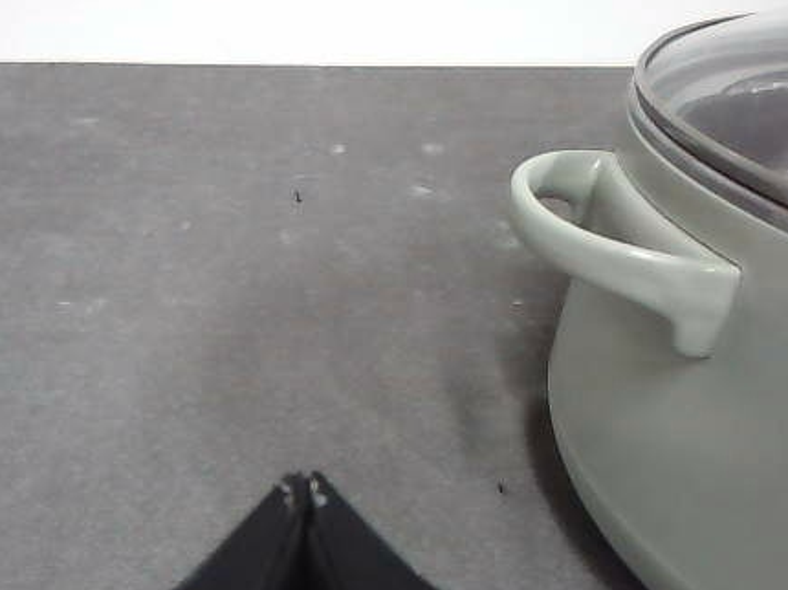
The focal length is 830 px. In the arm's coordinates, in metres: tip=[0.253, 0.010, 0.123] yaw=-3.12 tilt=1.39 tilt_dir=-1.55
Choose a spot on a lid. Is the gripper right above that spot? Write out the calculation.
Lid: at (777, 94)
Spot straight below the gripper: below the image
Offset right in the image ≈ 0.169 m
Offset up in the image ≈ 0.200 m
Image right, in the arm's axes = (cos(yaw), sin(yaw)) = (cos(-3.12), sin(-3.12)) = (-1.000, -0.022)
Image up, in the arm's axes = (-sin(yaw), cos(yaw)) = (0.022, -1.000)
Move = offset right × image right + offset up × image up = 0.169 × (-1.000, -0.022) + 0.200 × (0.022, -1.000) = (-0.165, -0.204) m
Target = tip + move = (0.253, 0.010) + (-0.165, -0.204) = (0.088, -0.194) m
Length of the move = √((-0.165)² + (-0.204)²) = 0.262 m
Lined up (within 0.02 m)? 0.262 ≥ 0.02, so no
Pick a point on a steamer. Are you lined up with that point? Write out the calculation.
Steamer: at (730, 442)
Spot straight below the gripper: below the image
Offset right in the image ≈ 0.105 m
Offset up in the image ≈ 0.062 m
Image right, in the arm's axes = (cos(yaw), sin(yaw)) = (cos(-3.12), sin(-3.12)) = (-1.000, -0.022)
Image up, in the arm's axes = (-sin(yaw), cos(yaw)) = (0.022, -1.000)
Move = offset right × image right + offset up × image up = 0.105 × (-1.000, -0.022) + 0.062 × (0.022, -1.000) = (-0.104, -0.064) m
Target = tip + move = (0.253, 0.010) + (-0.104, -0.064) = (0.149, -0.054) m
Length of the move = √((-0.104)² + (-0.064)²) = 0.122 m
Lined up (within 0.02 m)? 0.122 ≥ 0.02, so no
